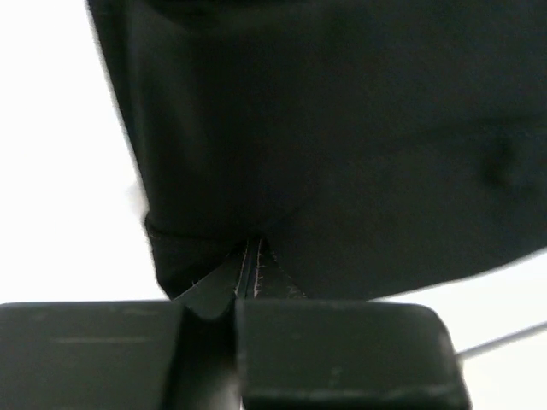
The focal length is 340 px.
<question>depth from camera for the spot at (426, 288)</question>
<answer>21.0 cm</answer>
<question>What's the distance from my viewpoint to the spot at (540, 136)?</question>
<answer>16.6 cm</answer>
<question>What is the distance between the camera and the spot at (379, 312)?</question>
<answer>3.3 cm</answer>
<question>Let me know the depth of the spot at (372, 96).</question>
<answer>13.6 cm</answer>
<question>Give the depth of the spot at (475, 303) relative to the camera.</question>
<answer>26.0 cm</answer>
<question>The spot at (476, 388) vs the spot at (409, 74): is the first one farther from the camera? (Y/N)</question>
<answer>Y</answer>
<question>Between the spot at (426, 288) and the spot at (372, 96), what's the distance?</question>
<answer>13.4 cm</answer>
